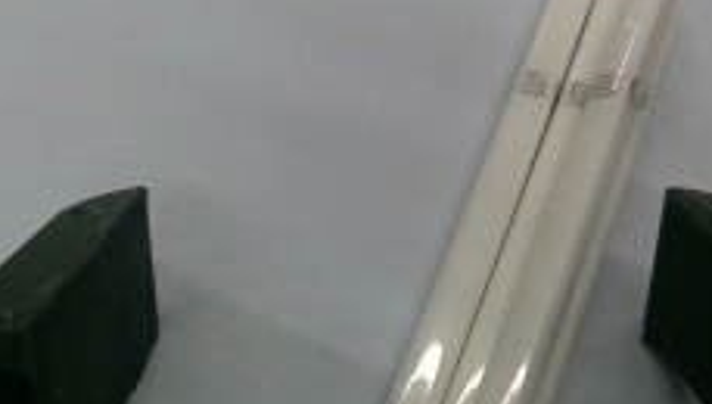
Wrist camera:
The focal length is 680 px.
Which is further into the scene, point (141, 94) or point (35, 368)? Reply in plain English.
Point (141, 94) sits farther back.
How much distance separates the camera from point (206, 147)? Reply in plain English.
It's roughly 0.12m from the lens.
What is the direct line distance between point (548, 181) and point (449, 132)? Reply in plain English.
About 0.02m apart.
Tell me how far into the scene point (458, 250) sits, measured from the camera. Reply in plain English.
I'd estimate 0.10m.
